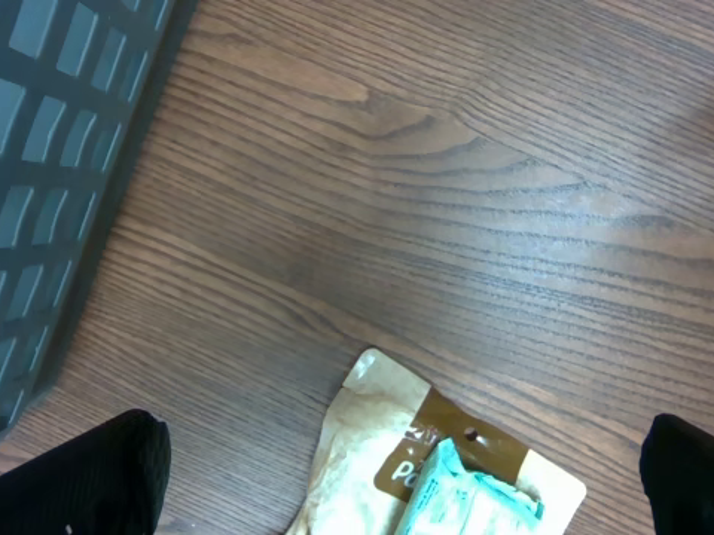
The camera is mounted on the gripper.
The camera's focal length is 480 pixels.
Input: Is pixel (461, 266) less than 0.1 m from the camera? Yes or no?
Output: no
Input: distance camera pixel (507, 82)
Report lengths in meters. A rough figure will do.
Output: 0.26
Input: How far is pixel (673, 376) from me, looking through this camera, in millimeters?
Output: 260
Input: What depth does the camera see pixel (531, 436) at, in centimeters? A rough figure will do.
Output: 27
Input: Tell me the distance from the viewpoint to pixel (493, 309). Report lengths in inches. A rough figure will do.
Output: 11
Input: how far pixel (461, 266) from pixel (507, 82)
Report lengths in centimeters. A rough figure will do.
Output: 11
